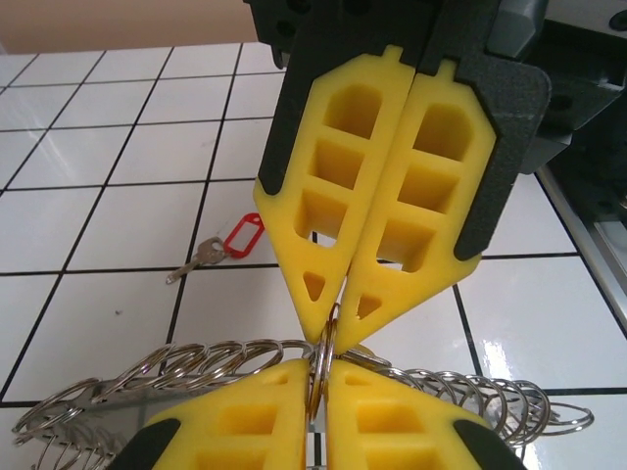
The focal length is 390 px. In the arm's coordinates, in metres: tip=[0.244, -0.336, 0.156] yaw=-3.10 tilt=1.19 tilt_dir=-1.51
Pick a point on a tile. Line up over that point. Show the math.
Tile: pixel (534, 310)
Going straight down, the gripper lands at: (317, 378)
Error right in the image ~ 0.140 m
Error up in the image ~ 0.099 m
Image right, in the arm's axes = (cos(yaw), sin(yaw)) = (cos(-3.10), sin(-3.10)) = (-0.999, -0.042)
Image up, in the arm's axes = (-sin(yaw), cos(yaw)) = (0.042, -0.999)
Move = error right * image right + error up * image up = 0.140 * (-0.999, -0.042) + 0.099 * (0.042, -0.999) = (-0.136, -0.105) m
Target = tip + move = (0.244, -0.336) + (-0.136, -0.105) = (0.108, -0.441) m
Distance to move = sqrt((-0.136)**2 + (-0.105)**2) = 0.172 m
Lined up before the move (within 0.02 m)? 0.172 >= 0.02, so no
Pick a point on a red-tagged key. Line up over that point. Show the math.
Red-tagged key: pixel (251, 222)
Going straight down, the gripper lands at: (317, 378)
Error right in the image ~ -0.062 m
Error up in the image ~ 0.189 m
Image right, in the arm's axes = (cos(yaw), sin(yaw)) = (cos(-3.10), sin(-3.10)) = (-0.999, -0.042)
Image up, in the arm's axes = (-sin(yaw), cos(yaw)) = (0.042, -0.999)
Move = error right * image right + error up * image up = -0.062 * (-0.999, -0.042) + 0.189 * (0.042, -0.999) = (0.070, -0.186) m
Target = tip + move = (0.244, -0.336) + (0.070, -0.186) = (0.314, -0.522) m
Distance to move = sqrt(0.070**2 + (-0.186)**2) = 0.199 m
Lined up before the move (within 0.02 m)? 0.199 >= 0.02, so no
